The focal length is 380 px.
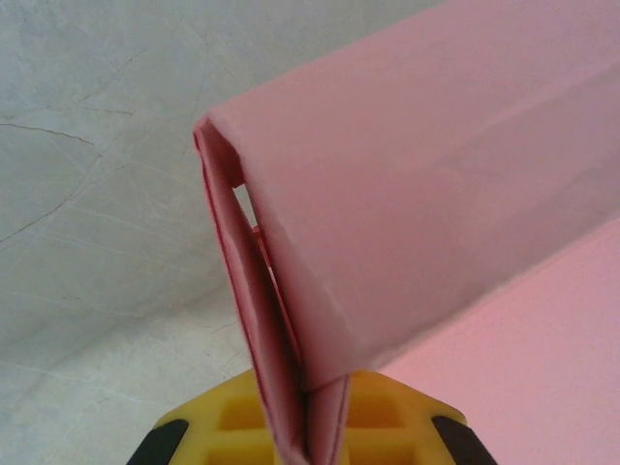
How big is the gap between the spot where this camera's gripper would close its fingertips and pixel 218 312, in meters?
0.057

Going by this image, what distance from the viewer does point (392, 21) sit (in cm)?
15.7

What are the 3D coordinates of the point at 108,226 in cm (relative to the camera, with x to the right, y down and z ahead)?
(-6.9, -0.3, 13.3)

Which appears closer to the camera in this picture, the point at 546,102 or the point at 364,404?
the point at 364,404

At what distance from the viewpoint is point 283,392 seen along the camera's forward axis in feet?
0.235

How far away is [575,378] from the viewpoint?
0.161 metres

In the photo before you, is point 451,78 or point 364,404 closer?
point 364,404

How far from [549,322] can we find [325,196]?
114 millimetres

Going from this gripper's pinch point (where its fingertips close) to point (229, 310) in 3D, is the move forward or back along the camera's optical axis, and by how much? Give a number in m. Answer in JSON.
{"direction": "forward", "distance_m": 0.048}

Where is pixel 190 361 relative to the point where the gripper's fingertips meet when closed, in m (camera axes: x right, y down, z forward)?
(-0.042, 0.011, 0.044)

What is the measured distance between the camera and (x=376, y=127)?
14.1 centimetres

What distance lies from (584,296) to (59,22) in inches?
9.15

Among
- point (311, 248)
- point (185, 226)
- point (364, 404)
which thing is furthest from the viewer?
point (185, 226)

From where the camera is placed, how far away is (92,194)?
13.2 cm

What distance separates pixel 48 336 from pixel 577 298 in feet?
0.681

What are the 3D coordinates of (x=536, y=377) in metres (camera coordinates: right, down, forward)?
(0.096, 0.060, 0.156)

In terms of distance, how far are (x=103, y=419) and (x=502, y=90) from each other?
0.199 meters

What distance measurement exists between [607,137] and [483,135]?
6.1 cm

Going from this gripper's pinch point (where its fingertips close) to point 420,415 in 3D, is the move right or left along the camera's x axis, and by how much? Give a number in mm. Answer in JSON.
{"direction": "right", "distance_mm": 19}

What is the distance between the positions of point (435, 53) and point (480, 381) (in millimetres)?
134

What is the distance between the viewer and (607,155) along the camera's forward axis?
16.2cm

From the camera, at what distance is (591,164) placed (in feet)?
0.522

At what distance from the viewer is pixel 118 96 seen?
135 mm

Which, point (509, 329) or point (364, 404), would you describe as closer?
point (364, 404)

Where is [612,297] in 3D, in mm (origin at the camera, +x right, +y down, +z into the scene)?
(136, 28, 166)

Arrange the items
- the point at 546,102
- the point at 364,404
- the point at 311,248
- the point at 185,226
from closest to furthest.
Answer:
1. the point at 364,404
2. the point at 311,248
3. the point at 185,226
4. the point at 546,102

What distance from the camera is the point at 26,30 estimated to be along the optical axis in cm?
12.9
